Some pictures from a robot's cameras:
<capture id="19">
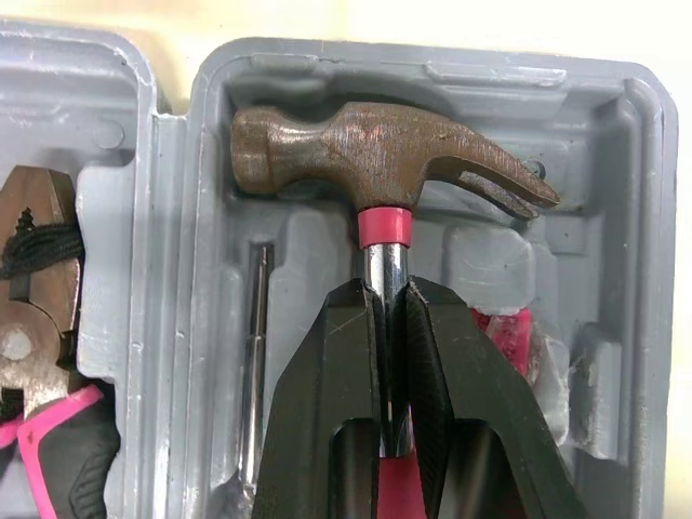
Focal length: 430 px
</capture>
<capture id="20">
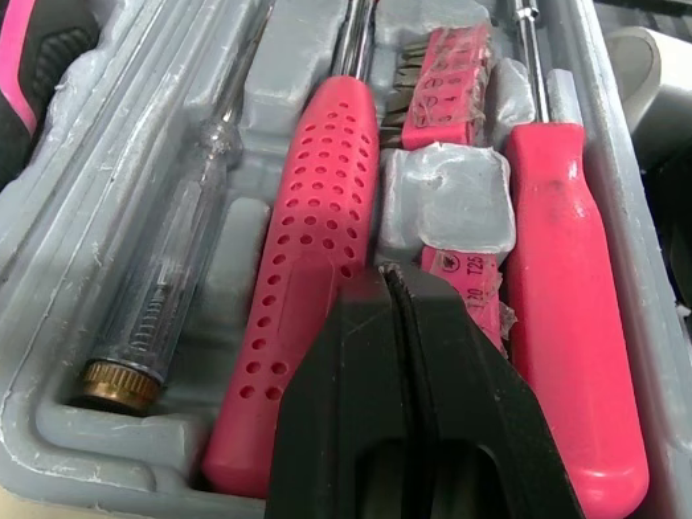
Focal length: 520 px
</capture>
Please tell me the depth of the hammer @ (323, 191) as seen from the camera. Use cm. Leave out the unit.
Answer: 11.1
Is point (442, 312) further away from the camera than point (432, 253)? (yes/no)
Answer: no
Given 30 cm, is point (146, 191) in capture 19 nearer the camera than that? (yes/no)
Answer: yes
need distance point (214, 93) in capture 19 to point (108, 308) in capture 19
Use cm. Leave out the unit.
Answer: 6.0
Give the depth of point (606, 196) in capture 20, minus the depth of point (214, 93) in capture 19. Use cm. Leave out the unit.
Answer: 2.3
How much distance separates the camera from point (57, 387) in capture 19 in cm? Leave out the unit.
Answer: 10.5
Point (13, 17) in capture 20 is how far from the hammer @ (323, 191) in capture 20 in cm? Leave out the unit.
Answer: 8.1
